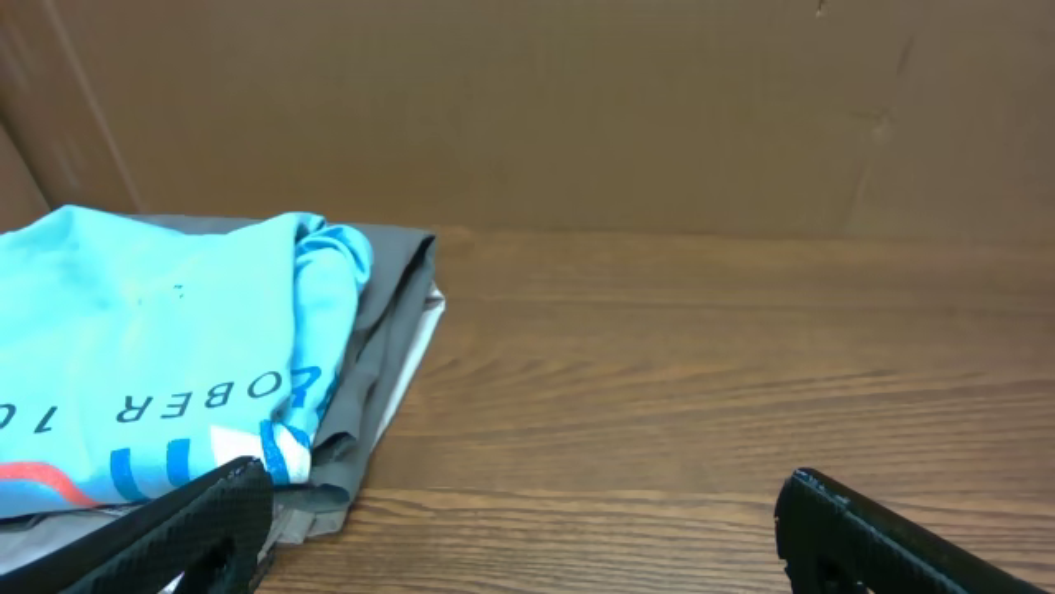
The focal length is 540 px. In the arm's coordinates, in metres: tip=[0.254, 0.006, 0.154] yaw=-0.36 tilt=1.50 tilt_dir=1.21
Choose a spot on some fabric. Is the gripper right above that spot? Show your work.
Fabric: pixel (173, 330)
Going straight down, the gripper lands: below the image
Error right in the image ≈ -0.168 m
Error up in the image ≈ 0.147 m
Image right, in the arm's axes = (cos(yaw), sin(yaw)) = (cos(-0.36), sin(-0.36)) = (0.936, -0.352)
Image up, in the arm's axes = (-sin(yaw), cos(yaw)) = (0.352, 0.936)
Move = error right × image right + error up × image up = -0.168 × (0.936, -0.352) + 0.147 × (0.352, 0.936) = (-0.106, 0.197) m
New position = tip + move = (0.254, 0.006) + (-0.106, 0.197) = (0.148, 0.203) m
Length of the move = √((-0.106)² + 0.197²) = 0.224 m
Lined up (within 0.02 m)? 0.224 ≥ 0.02, so no
